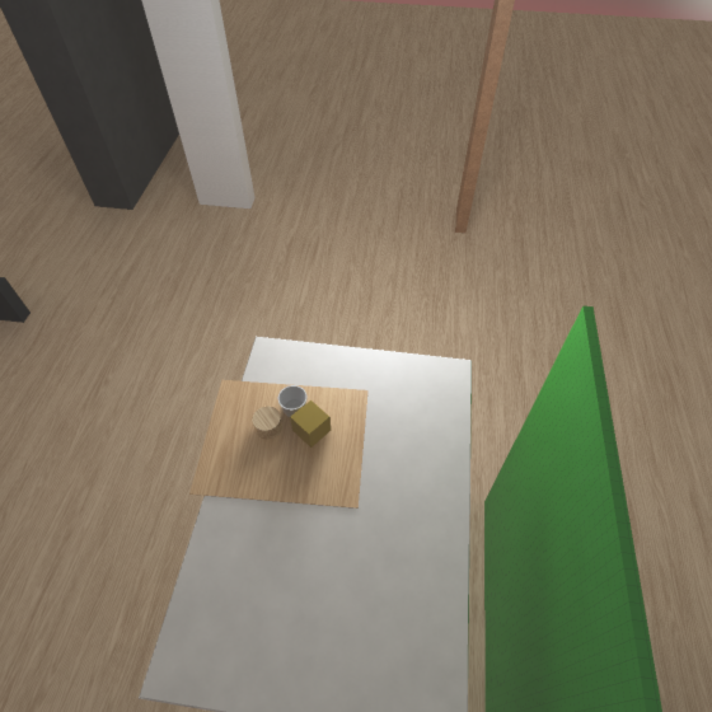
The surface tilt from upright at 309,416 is 90 degrees.
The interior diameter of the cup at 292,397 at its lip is 2.2 inches.
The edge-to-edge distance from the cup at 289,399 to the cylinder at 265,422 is 0.4 inches.
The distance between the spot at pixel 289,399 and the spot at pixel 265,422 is 3.5 inches.
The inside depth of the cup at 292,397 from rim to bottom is 1.6 inches.
